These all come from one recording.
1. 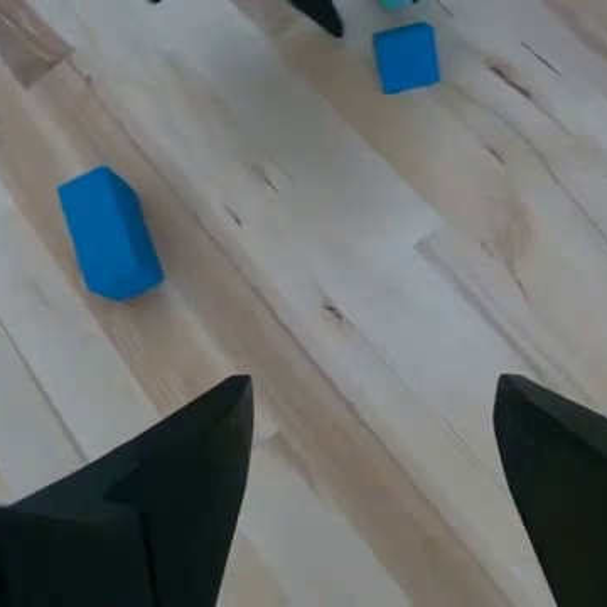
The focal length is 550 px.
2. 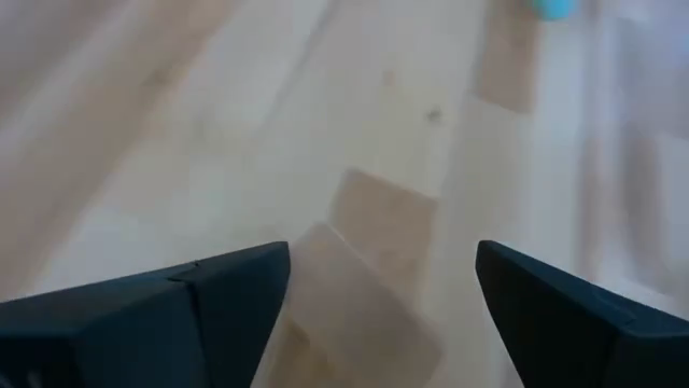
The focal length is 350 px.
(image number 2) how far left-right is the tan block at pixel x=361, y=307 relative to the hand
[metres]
left 0.005
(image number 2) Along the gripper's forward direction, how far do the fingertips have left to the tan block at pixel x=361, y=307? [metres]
0.021
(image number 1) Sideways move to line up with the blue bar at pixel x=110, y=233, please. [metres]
left 0.118
